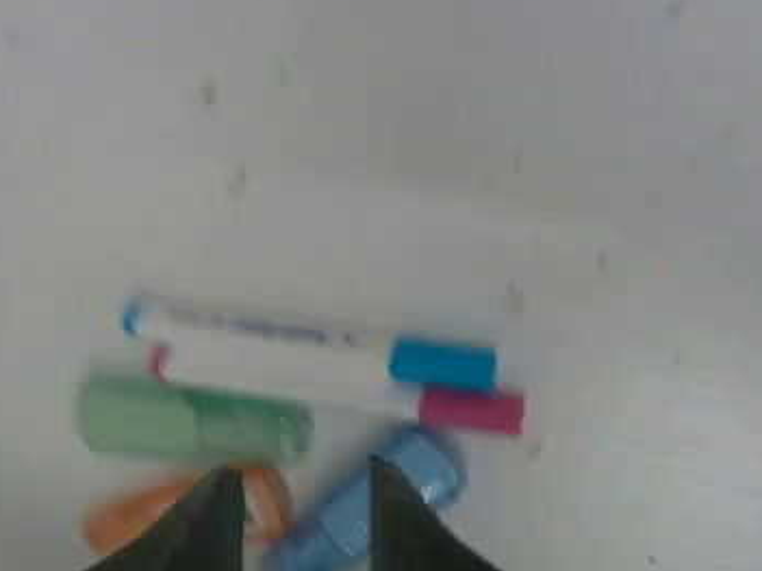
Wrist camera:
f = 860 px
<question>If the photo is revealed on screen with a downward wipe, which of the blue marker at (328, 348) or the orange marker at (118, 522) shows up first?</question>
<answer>The blue marker</answer>
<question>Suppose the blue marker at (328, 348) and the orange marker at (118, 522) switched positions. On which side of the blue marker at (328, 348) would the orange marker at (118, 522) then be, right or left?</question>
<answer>Right</answer>
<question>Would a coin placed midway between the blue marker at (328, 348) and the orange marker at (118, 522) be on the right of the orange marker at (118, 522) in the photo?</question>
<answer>Yes</answer>
